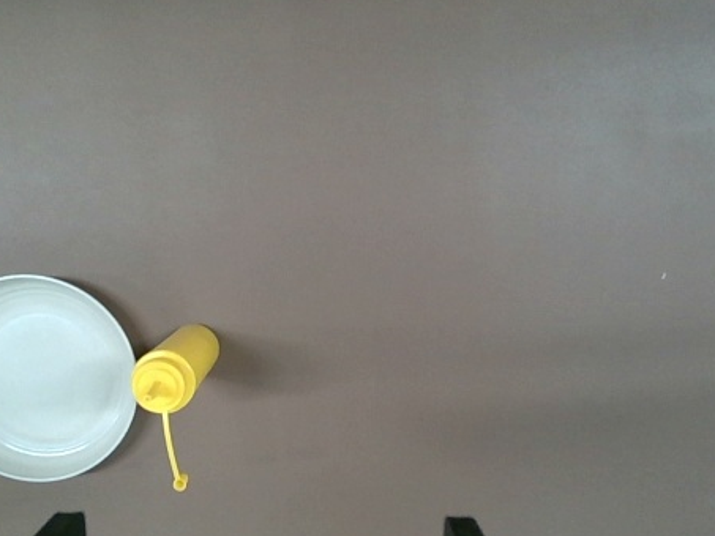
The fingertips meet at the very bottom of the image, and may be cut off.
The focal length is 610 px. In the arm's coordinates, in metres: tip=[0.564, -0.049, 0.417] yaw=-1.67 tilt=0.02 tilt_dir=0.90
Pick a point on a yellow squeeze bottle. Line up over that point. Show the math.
Yellow squeeze bottle: pixel (171, 372)
Spot straight below the gripper: (302, 325)
Gap right in the picture ≈ -0.091 m
Gap up in the picture ≈ -0.013 m
Picture right, in the arm's axes = (cos(yaw), sin(yaw)) = (cos(-1.67), sin(-1.67)) = (-0.099, -0.995)
Picture up, in the arm's axes = (-sin(yaw), cos(yaw)) = (0.995, -0.099)
Move = gap right × picture right + gap up × picture up = -0.091 × (-0.099, -0.995) + (-0.013) × (0.995, -0.099) = (-0.004, 0.092) m
Goal = tip + move = (0.564, -0.049) + (-0.004, 0.092) = (0.560, 0.043) m
Length of the move = √((-0.004)² + 0.092²) = 0.092 m
Lined up before moving (within 0.02 m)? 0.092 ≥ 0.02, so no
